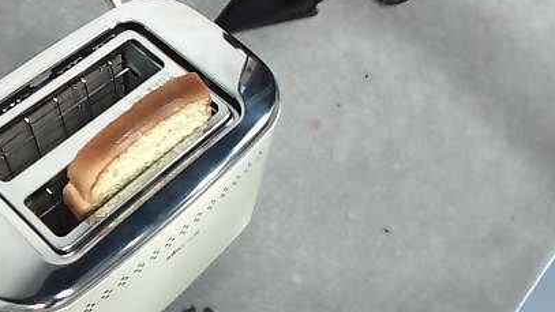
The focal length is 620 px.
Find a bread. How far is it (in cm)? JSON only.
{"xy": [176, 108], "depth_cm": 36.7}
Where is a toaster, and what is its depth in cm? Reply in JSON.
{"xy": [64, 285], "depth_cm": 34.7}
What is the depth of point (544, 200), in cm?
59.8
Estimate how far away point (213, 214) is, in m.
0.438
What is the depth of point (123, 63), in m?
0.462
